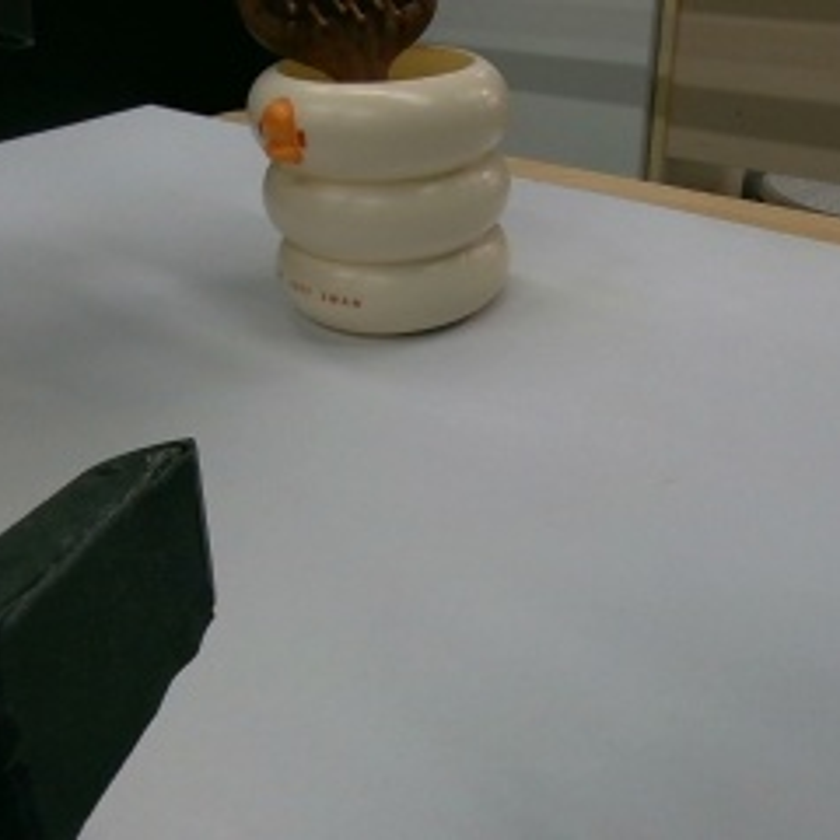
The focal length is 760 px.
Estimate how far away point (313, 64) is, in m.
0.296
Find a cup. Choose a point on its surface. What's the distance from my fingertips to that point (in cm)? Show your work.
Where the fingertips would meet: at (552, 463), depth ≈ 11.2 cm
Cup: at (386, 194), depth ≈ 28.2 cm
Forward = object depth − fingertip depth = 28.2 − 11.2 = 17.0 cm
Right of the fingertips ≈ -4.8 cm
Down from the fingertips ≈ -9.0 cm
Straight-line distance = √(forward² + right² + down²) = √(17.0² + (-4.8)² + (-9.0)²) = 19.8 cm
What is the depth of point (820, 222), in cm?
45.5
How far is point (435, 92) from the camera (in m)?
0.270
